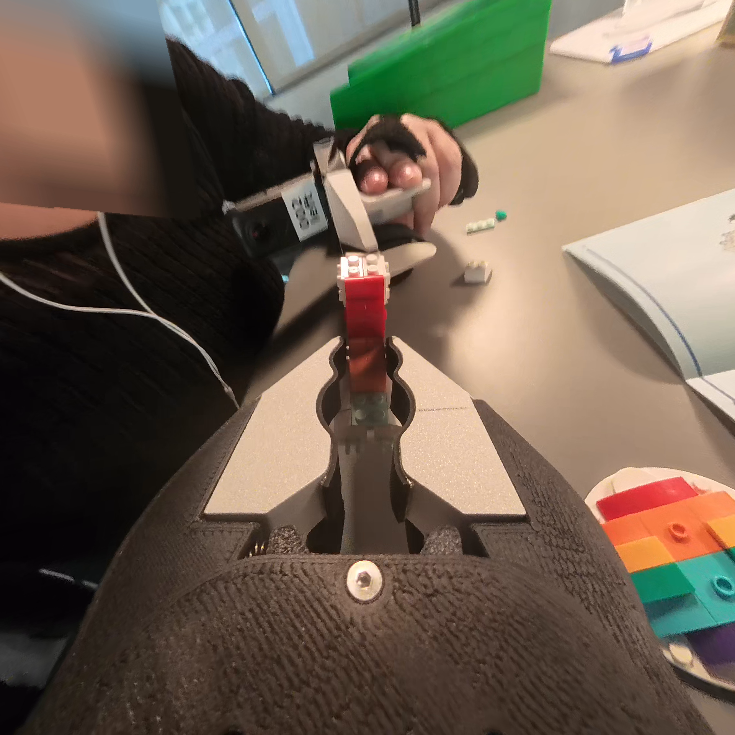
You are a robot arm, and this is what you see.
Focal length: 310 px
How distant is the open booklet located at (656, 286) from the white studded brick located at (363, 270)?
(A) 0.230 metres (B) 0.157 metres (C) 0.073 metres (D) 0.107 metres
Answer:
B
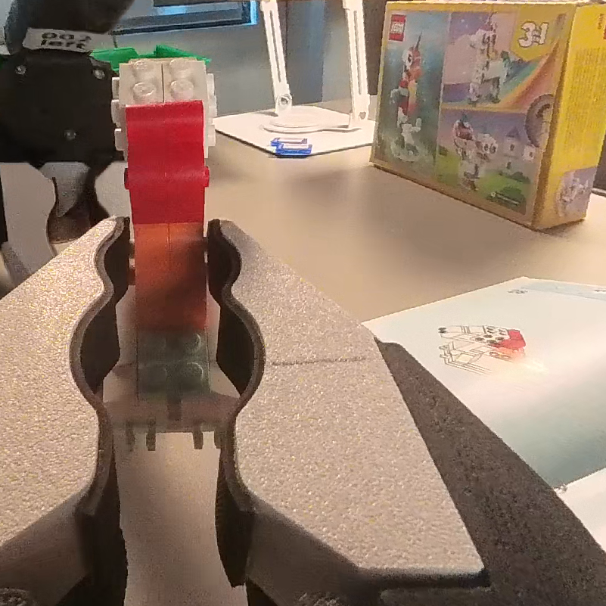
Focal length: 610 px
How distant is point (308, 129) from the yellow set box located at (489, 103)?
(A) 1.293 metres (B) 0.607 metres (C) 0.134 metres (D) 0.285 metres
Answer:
D
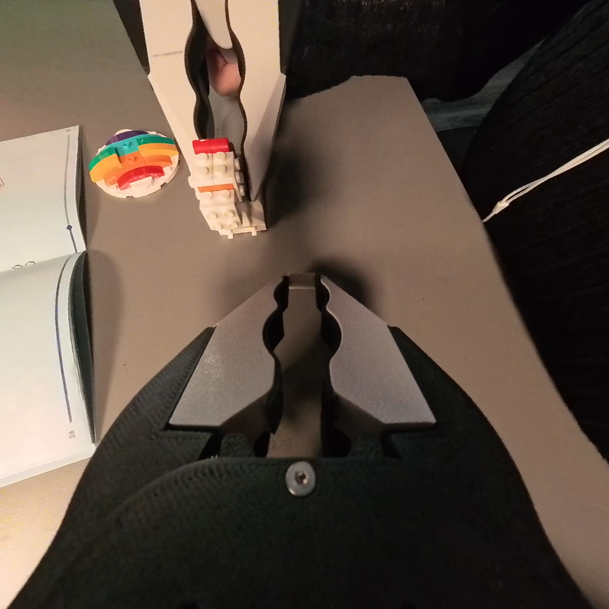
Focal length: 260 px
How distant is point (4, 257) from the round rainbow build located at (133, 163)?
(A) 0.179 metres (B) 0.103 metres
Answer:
B
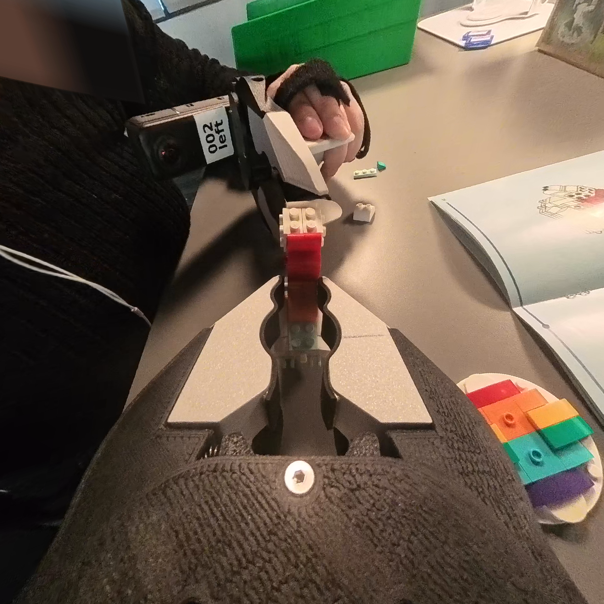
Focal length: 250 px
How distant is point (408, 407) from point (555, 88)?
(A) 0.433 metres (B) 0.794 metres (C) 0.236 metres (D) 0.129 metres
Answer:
A
